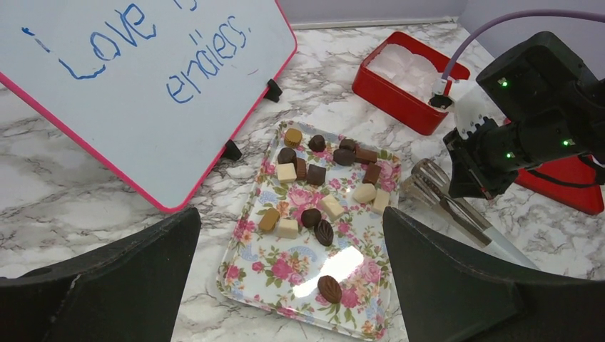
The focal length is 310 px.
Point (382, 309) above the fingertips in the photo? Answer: no
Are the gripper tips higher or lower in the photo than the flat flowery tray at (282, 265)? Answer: higher
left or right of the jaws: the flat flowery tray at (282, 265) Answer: left
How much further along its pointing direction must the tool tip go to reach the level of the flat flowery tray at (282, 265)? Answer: roughly 8.4 cm
